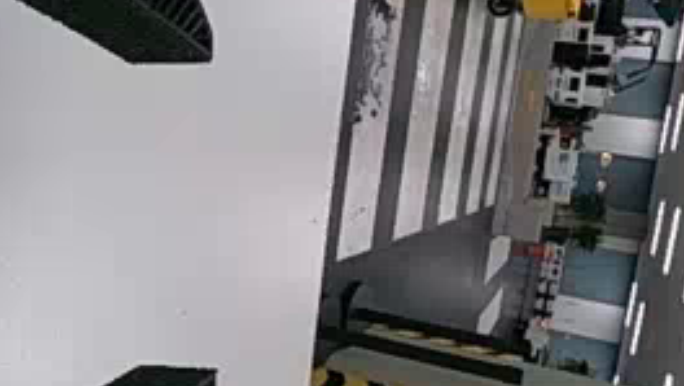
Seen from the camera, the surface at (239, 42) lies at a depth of 0.43 metres.
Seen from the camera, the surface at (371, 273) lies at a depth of 2.99 metres.
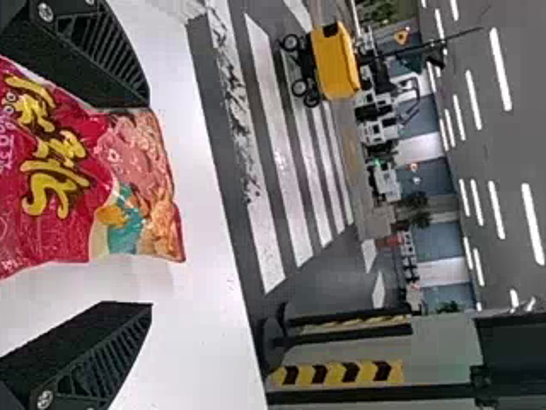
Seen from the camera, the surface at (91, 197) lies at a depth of 0.29 metres.
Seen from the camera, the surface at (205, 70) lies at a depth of 2.30 metres.
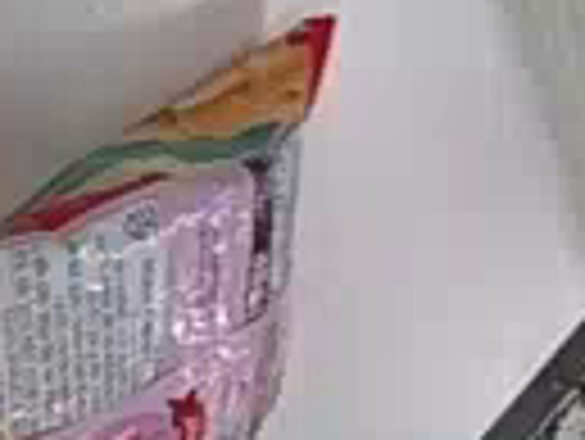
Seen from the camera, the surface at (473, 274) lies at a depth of 0.50 metres.
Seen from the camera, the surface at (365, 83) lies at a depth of 0.39 metres.
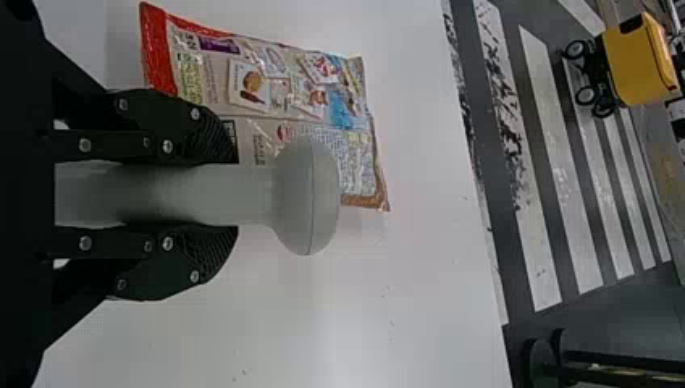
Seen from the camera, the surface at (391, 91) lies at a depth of 0.46 metres.
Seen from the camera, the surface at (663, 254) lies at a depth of 4.39 metres.
